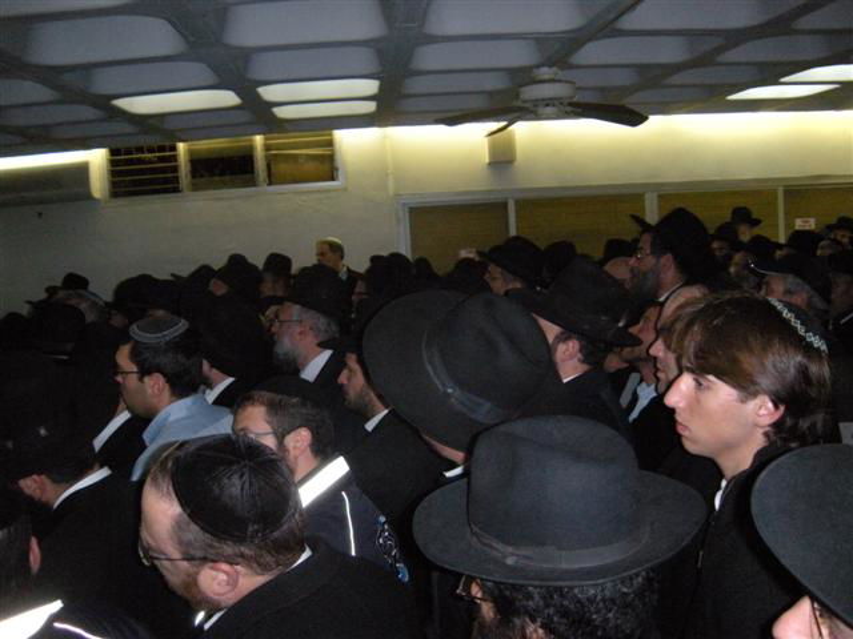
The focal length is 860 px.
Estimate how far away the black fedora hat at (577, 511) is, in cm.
103.0
